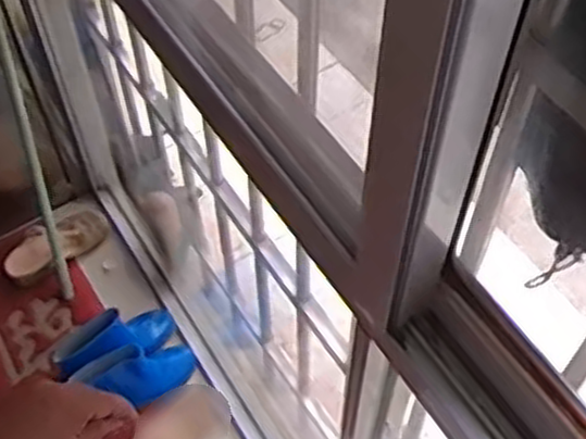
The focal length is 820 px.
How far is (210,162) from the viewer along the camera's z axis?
1200 mm

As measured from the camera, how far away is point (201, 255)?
1.60 meters

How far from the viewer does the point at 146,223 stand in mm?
1645

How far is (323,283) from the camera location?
1089 millimetres

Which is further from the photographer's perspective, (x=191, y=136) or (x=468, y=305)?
(x=191, y=136)

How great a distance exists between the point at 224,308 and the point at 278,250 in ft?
1.53

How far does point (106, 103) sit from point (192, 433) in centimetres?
63.6

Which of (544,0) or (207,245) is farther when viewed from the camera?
(207,245)

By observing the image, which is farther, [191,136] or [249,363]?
[249,363]

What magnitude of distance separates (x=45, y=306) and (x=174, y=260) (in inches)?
11.45

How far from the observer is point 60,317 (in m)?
1.66

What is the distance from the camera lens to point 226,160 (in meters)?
1.18

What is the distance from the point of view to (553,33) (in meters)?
0.44

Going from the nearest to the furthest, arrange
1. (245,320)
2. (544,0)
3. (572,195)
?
(544,0), (572,195), (245,320)

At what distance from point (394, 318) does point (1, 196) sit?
4.374ft

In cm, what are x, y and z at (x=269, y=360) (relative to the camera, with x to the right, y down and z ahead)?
(-4.6, 26.9, 156.3)

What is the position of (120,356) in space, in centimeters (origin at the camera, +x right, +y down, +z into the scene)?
(-30.8, 24.5, 144.4)

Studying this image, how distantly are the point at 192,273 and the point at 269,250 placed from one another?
481mm

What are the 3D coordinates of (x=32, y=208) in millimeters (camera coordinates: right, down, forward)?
(-556, -24, 1719)

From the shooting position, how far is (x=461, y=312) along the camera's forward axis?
57.6 cm

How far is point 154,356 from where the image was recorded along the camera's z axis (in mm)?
1517

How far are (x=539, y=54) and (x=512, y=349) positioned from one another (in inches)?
8.09

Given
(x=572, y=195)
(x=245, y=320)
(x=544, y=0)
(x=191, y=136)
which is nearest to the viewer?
(x=544, y=0)
